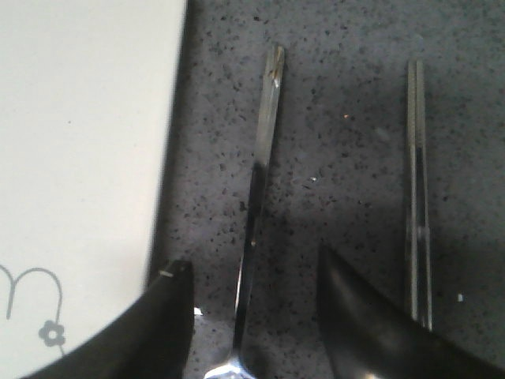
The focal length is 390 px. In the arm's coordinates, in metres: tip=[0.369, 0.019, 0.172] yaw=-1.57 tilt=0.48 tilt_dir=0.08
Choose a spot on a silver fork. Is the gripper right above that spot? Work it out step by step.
Silver fork: at (272, 76)
Spot straight below the gripper: (264, 266)
Error right in the image ≈ 0.006 m
Error up in the image ≈ 0.087 m
Image right, in the arm's axes = (cos(yaw), sin(yaw)) = (cos(-1.57), sin(-1.57)) = (0.001, -1.000)
Image up, in the arm's axes = (-sin(yaw), cos(yaw)) = (1.000, 0.001)
Move = error right · image right + error up · image up = 0.006 · (0.001, -1.000) + 0.087 · (1.000, 0.001) = (0.087, -0.006) m
New position = tip + move = (0.369, 0.019) + (0.087, -0.006) = (0.456, 0.013) m
Length of the move = √(0.087² + (-0.006)²) = 0.087 m
Lined up (within 0.02 m)? 0.087 ≥ 0.02, so no
